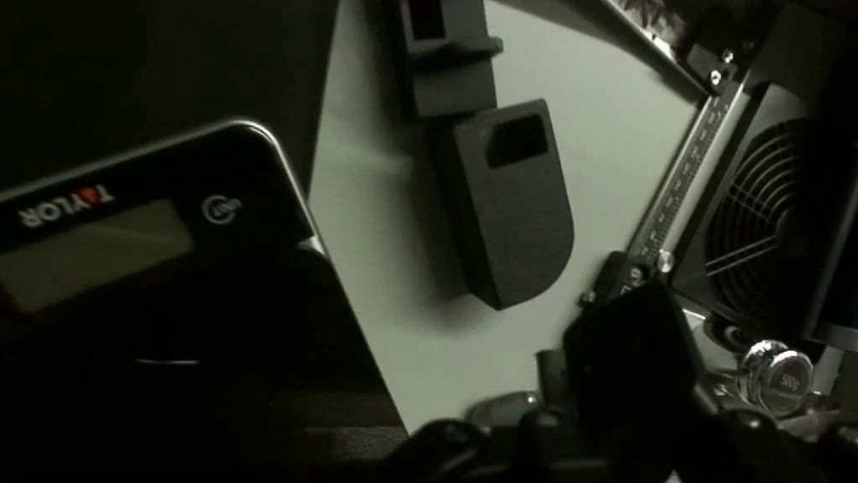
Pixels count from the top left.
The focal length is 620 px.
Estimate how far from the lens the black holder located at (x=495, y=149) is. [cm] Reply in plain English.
In camera coordinates, the black holder located at (x=495, y=149) has a depth of 25.9 cm.
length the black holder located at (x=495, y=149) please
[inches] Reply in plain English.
Along its longest axis, the black holder located at (x=495, y=149) measures 3.2 in.
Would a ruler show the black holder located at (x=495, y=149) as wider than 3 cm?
Yep.
